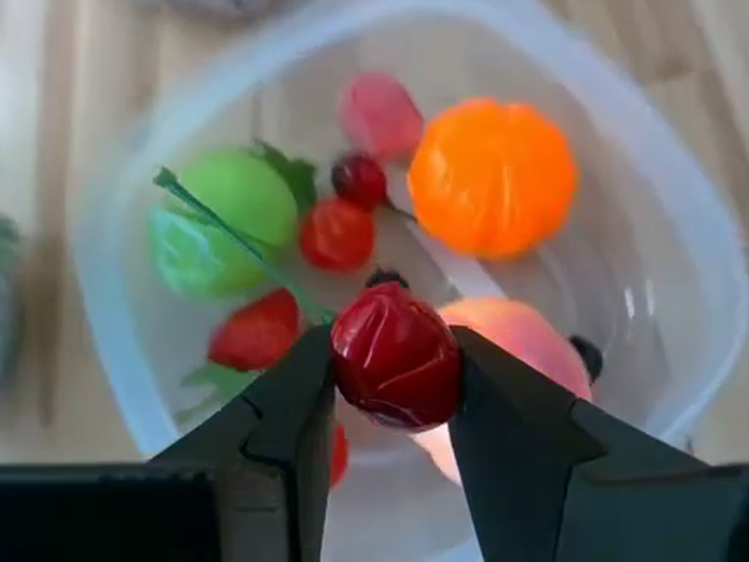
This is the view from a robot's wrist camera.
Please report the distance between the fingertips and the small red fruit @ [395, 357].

0.8 inches

